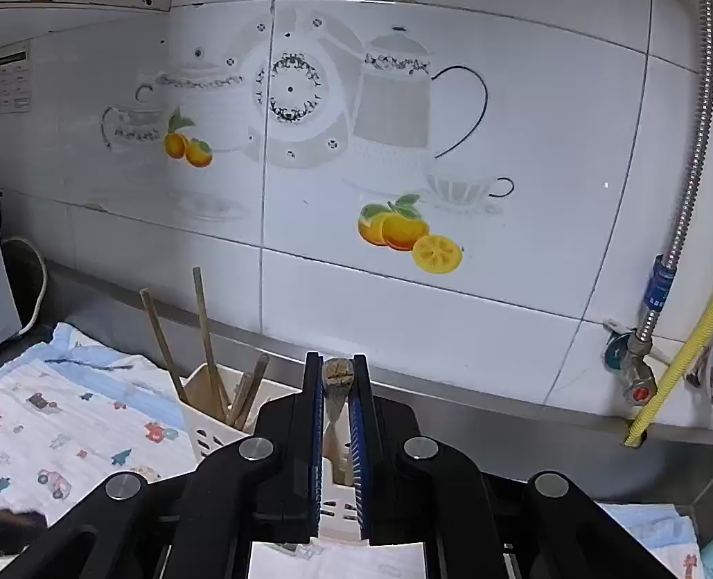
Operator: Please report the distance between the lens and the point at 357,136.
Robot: roughly 14.0 inches
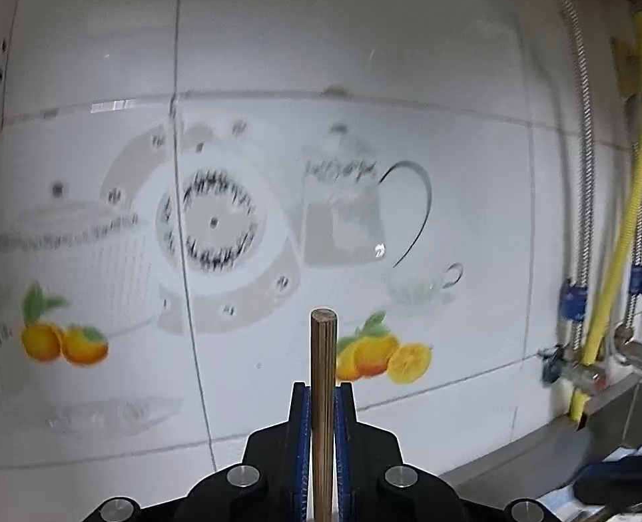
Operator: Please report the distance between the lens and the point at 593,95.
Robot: roughly 16.0 inches
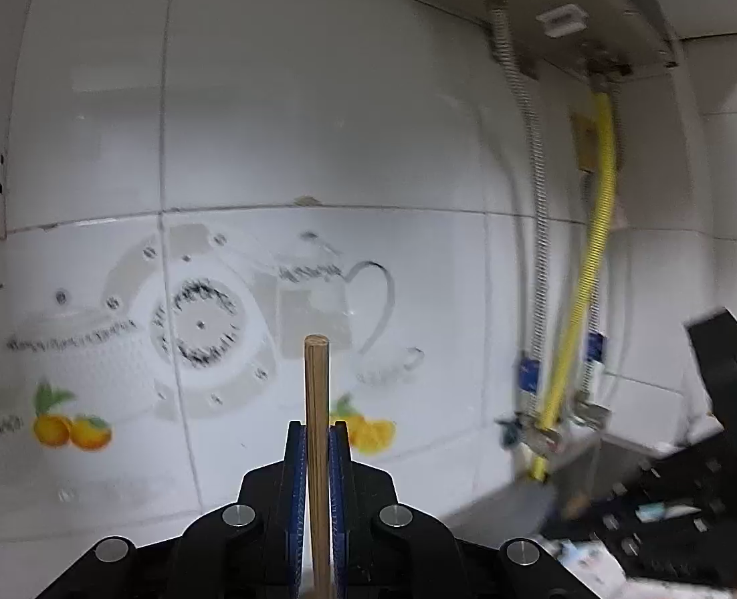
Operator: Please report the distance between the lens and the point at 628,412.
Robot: roughly 23.3 inches
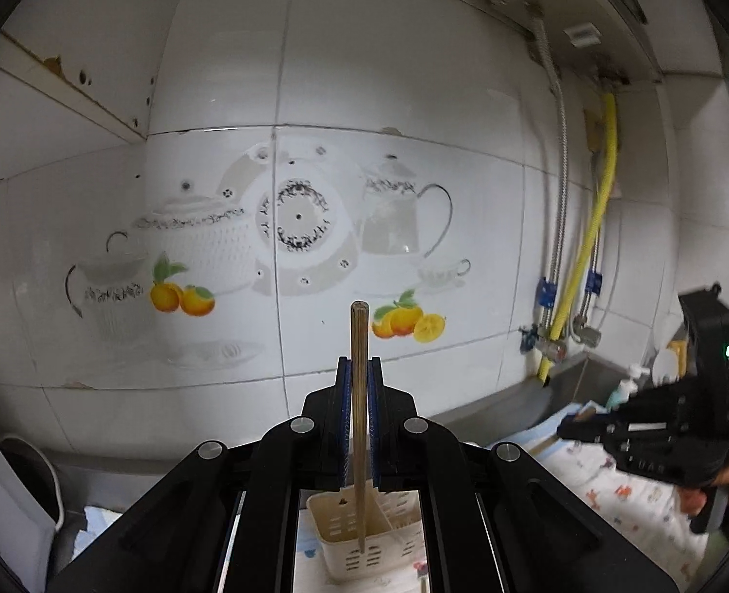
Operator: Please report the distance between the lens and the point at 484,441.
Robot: roughly 17.4 inches
